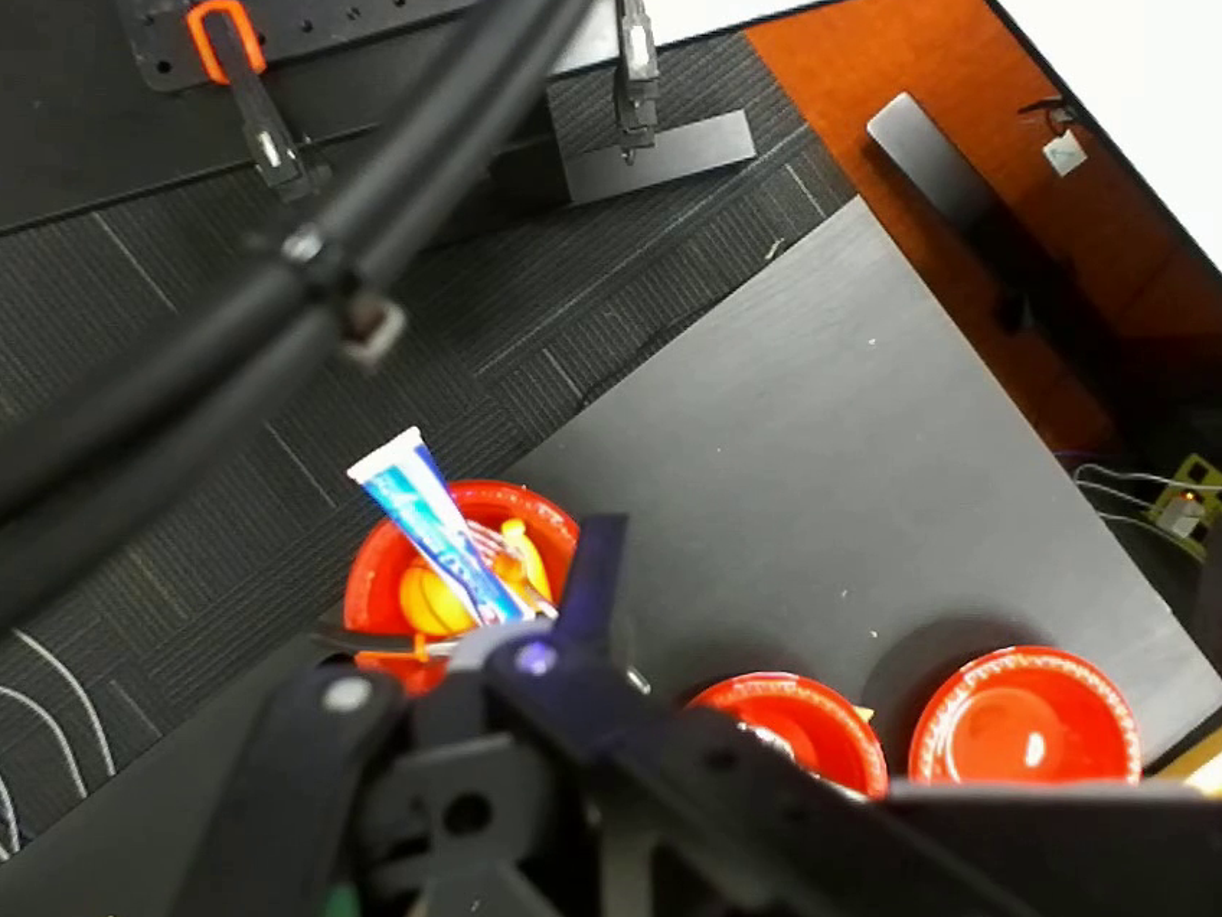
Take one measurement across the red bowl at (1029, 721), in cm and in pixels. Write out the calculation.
Actual size ≈ 16.0 cm
Edge pixels: (922, 715), (1131, 715)
Apparent size = 1131 - 922 = 209 px
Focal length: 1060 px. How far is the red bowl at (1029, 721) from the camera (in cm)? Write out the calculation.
Depth = focal length * actual size / apparent size = 1060 * 16.0 / 209 = 81.1 cm
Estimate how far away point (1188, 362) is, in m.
1.22
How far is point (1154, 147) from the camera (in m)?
0.93
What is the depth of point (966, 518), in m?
0.82
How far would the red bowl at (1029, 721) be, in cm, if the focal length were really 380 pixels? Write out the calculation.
Depth = focal length * actual size / apparent size = 380 * 16.0 / 209 = 29.1 cm
